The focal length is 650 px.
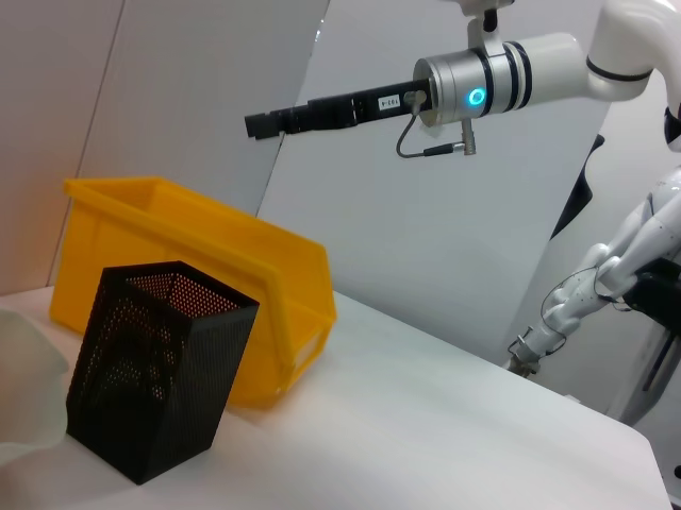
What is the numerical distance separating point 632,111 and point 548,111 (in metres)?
1.753

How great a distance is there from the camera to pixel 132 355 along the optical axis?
0.383 metres

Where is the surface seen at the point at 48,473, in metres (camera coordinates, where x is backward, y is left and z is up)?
(-0.373, 0.162, -0.123)

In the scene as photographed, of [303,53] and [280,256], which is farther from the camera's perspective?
[303,53]

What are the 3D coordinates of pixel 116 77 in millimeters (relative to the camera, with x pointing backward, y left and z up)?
(-577, 191, 160)

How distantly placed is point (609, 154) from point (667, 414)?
0.959 meters

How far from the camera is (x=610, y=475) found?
0.649 m

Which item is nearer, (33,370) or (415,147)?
(33,370)

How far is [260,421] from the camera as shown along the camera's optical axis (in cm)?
51.0

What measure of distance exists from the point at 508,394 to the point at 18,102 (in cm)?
59.0

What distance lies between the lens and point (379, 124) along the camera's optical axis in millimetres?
910

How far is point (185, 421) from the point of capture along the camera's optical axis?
404 millimetres

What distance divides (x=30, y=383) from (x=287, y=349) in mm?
178

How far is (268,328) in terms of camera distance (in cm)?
48.9

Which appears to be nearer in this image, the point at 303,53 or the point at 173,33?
the point at 173,33

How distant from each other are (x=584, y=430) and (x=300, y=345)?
1.313 ft

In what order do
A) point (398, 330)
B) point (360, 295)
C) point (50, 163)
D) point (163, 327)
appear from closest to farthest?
point (163, 327) → point (50, 163) → point (398, 330) → point (360, 295)

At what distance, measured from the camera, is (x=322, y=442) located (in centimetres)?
51.3

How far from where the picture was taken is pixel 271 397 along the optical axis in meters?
0.553

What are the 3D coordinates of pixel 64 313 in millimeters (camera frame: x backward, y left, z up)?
(-538, 221, -47)

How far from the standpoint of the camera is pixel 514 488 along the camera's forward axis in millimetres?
554

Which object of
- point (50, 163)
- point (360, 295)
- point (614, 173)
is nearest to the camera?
point (50, 163)

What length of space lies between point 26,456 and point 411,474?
0.919ft
